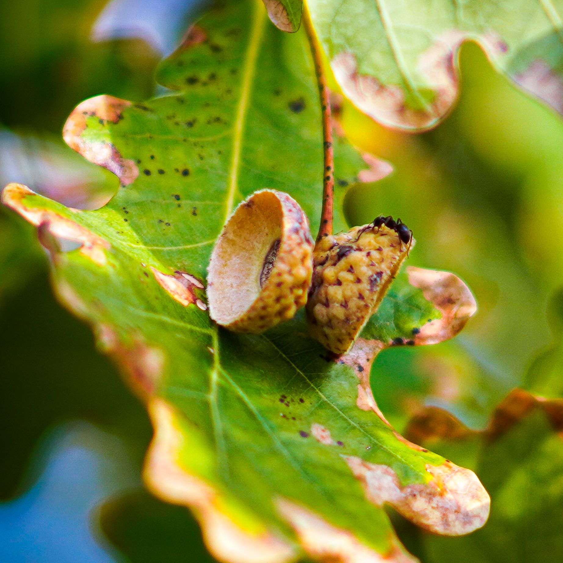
Operator: Find the distance between the twig at (326, 126) and the acorn cap at (261, 264). Tell me briefly.
Robot: 1.8 centimeters
Operator: Find the depth of the twig at (326, 126). Tell me briefly.
Robot: 11.3 centimeters from the camera.
Operator: distance pixel (470, 1) and pixel (354, 75)
Tell me briefly.
Robot: approx 2.2 centimeters
